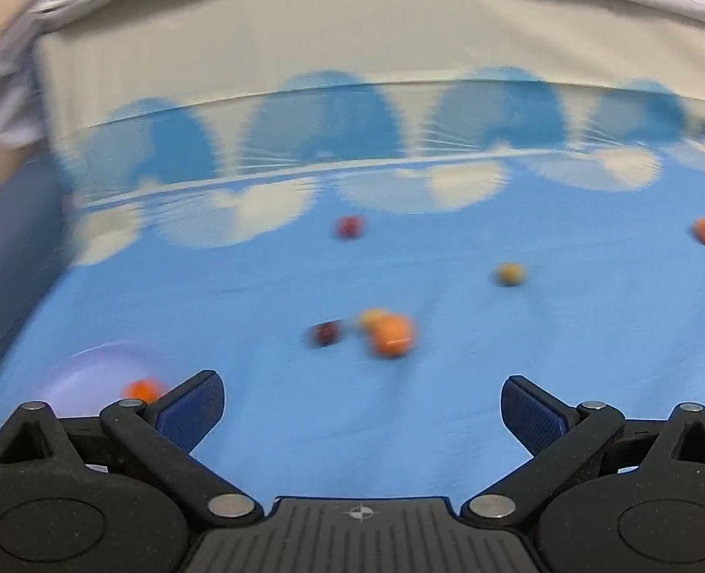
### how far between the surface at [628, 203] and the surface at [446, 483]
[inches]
19.2 inches

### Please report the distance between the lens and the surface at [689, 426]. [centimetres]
7.2 centimetres

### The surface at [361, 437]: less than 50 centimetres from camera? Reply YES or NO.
YES

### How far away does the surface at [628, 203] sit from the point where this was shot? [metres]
0.541 metres

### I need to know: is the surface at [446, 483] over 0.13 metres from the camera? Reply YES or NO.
YES

